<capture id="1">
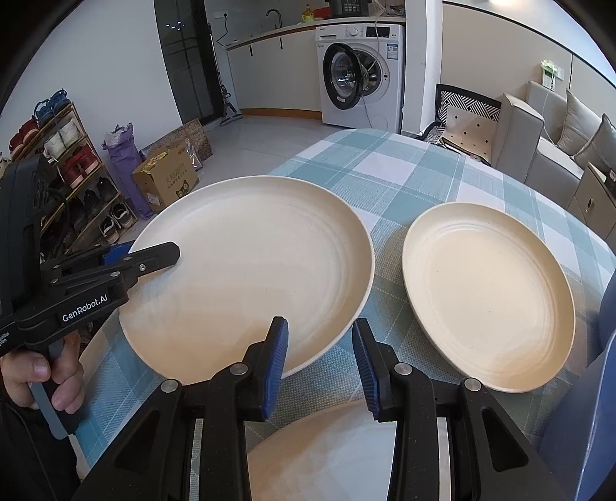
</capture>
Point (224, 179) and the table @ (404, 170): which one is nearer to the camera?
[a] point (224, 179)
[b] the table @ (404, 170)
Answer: b
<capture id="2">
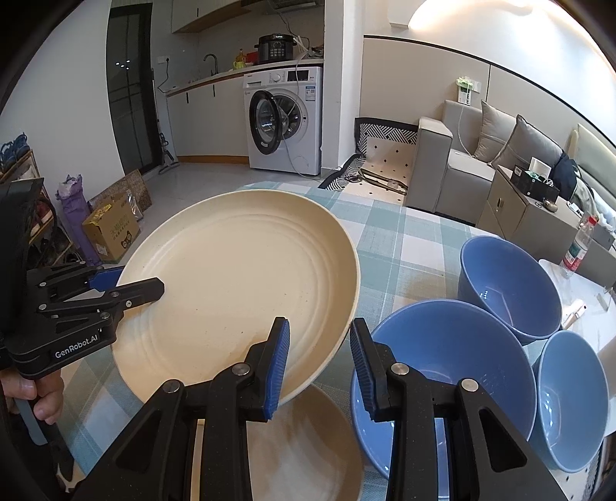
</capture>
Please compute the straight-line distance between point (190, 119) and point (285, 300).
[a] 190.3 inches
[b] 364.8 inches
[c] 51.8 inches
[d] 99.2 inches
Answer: d
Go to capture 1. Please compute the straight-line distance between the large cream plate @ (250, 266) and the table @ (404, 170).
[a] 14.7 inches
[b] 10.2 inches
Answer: b
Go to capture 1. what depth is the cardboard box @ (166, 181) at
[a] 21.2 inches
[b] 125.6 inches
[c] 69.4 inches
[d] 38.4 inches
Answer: d
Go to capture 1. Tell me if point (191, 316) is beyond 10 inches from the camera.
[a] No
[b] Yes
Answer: a
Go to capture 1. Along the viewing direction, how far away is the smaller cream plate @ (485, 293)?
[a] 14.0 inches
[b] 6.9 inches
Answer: b
